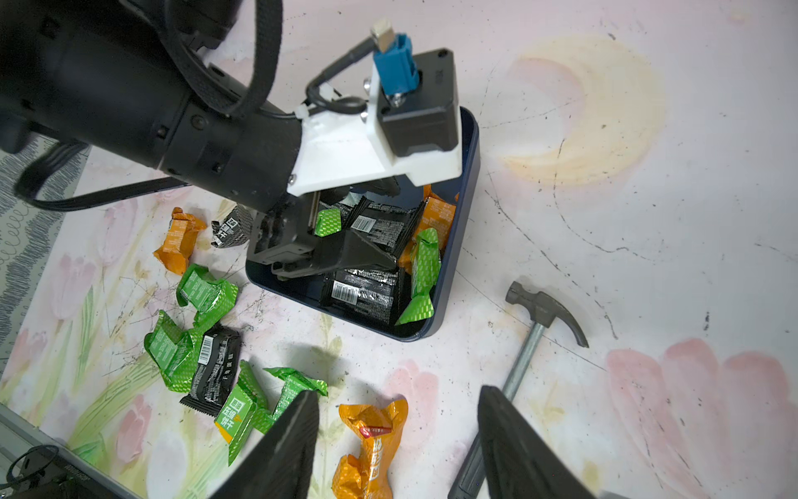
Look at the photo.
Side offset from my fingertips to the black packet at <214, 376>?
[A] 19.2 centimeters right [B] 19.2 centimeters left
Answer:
B
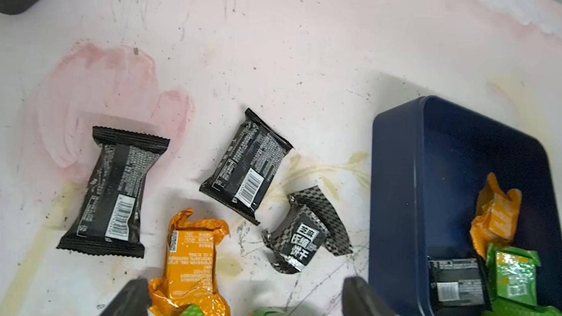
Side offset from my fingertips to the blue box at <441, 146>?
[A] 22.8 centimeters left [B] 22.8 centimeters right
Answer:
B
